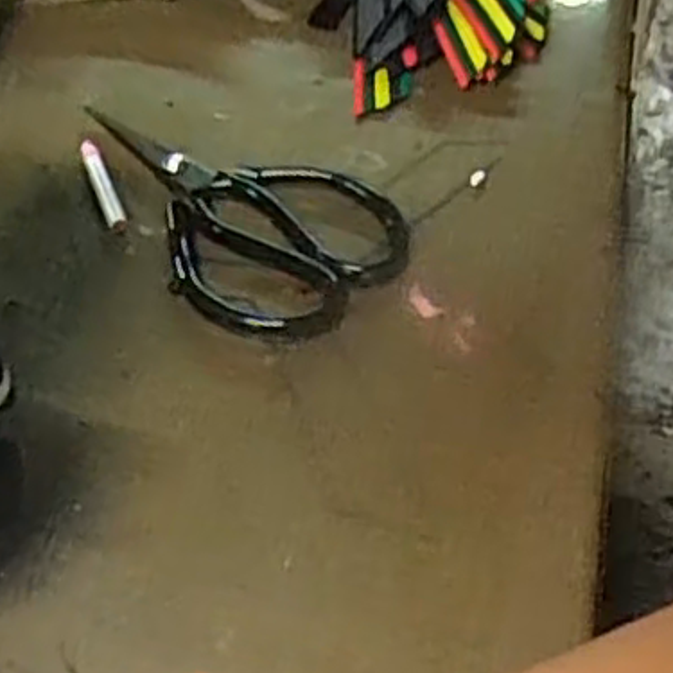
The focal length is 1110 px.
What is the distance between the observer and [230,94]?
589mm

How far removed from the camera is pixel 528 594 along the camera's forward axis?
15.57 inches

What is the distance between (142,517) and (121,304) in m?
0.112

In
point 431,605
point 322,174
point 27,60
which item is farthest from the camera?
point 27,60

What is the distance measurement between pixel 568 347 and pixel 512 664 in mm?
139

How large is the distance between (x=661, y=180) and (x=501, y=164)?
101 millimetres

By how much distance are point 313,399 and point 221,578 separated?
0.084 metres

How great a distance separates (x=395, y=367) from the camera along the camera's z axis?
46.1 cm

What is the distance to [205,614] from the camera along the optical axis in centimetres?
39.1

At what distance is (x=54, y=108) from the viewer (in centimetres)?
57.3

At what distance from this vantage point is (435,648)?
0.384 meters

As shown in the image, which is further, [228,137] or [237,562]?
[228,137]

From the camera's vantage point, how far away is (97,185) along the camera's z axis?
20.97 inches

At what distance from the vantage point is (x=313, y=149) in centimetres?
54.0

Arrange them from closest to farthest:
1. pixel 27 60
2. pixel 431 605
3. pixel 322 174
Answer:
1. pixel 431 605
2. pixel 322 174
3. pixel 27 60

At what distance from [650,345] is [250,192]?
0.241m

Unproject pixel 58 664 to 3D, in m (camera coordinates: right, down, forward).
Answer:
(-0.091, 0.107, 0.382)

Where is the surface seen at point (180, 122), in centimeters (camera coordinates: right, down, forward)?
(-8.0, -11.0, 57.1)

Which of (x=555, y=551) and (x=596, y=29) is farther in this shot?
(x=596, y=29)

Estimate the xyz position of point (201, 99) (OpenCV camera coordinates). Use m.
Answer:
(-0.071, -0.126, 0.585)

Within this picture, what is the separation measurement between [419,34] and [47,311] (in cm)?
24.5

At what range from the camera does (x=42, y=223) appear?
520 mm

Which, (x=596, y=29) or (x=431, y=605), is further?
(x=596, y=29)
